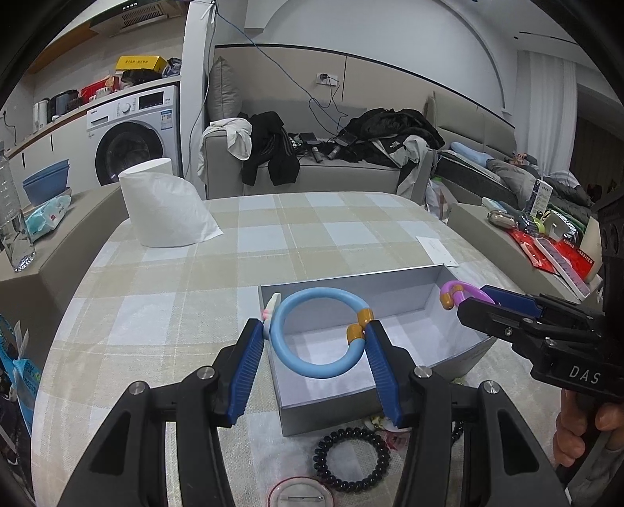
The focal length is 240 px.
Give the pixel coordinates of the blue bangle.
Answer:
[305, 369]

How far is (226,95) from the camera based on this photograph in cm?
111.3

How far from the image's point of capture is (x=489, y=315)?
0.110 metres

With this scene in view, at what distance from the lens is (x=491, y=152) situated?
79.79 inches

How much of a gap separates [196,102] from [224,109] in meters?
0.188

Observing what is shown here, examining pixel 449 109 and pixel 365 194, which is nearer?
pixel 365 194

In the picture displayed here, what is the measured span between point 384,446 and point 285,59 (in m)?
2.019

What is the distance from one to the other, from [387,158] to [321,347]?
4.540ft

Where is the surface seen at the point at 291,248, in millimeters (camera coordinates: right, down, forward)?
(-28, -6, 338)

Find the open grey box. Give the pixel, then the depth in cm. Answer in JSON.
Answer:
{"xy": [352, 282], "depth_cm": 19.7}

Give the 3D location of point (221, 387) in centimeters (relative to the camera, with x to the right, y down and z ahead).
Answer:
(-3.0, 4.4, 6.7)

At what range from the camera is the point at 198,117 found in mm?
1053

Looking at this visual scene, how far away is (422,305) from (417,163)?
1292 mm

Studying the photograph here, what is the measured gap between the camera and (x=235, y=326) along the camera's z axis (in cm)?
21.6

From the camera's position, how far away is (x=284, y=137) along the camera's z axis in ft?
4.165

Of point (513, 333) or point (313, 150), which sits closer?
point (513, 333)

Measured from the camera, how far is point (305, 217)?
0.427 meters

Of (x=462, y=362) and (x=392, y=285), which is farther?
(x=392, y=285)

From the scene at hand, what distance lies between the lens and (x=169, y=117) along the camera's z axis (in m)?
0.969
